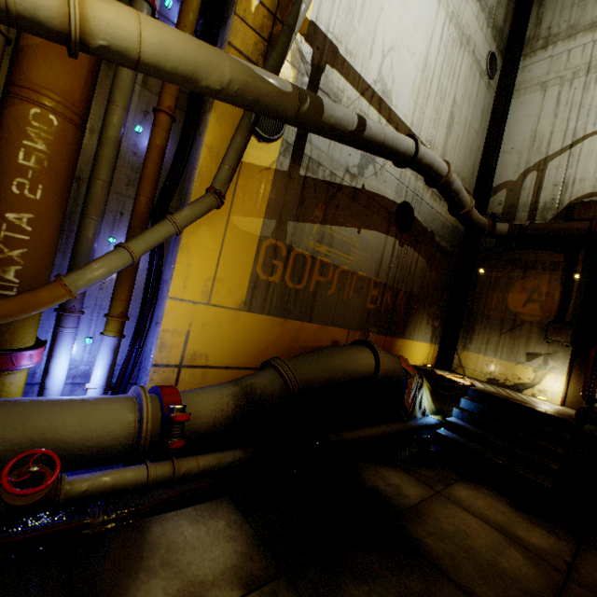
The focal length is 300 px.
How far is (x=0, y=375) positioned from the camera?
3314mm

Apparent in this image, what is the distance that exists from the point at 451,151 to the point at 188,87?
8.64m

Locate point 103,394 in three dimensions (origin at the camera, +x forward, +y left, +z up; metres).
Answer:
(4.06, 2.66, -1.30)

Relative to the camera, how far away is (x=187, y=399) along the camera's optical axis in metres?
3.87

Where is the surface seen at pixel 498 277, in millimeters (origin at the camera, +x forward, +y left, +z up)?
(9758, -6541, 686)

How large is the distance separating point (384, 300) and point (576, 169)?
23.0 feet

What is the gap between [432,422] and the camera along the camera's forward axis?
23.5 ft

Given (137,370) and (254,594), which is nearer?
(254,594)

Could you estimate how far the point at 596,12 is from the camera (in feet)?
29.7

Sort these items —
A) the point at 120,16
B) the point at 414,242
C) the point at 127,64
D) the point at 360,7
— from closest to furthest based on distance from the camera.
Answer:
the point at 120,16 < the point at 127,64 < the point at 360,7 < the point at 414,242

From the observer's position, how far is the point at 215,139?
4.69m

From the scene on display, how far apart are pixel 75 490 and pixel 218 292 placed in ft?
10.1

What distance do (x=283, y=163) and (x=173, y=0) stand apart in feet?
8.98

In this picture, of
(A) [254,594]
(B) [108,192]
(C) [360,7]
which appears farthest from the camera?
(C) [360,7]

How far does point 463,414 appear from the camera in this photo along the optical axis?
695 centimetres

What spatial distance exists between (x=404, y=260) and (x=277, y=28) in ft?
19.5

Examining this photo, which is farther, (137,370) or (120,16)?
(137,370)

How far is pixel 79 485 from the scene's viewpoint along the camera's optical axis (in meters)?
2.71

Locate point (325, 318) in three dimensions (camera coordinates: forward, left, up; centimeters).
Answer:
(677, -60, -45)

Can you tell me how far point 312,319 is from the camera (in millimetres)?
6516

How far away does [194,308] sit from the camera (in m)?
4.84

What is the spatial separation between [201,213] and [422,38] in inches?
307
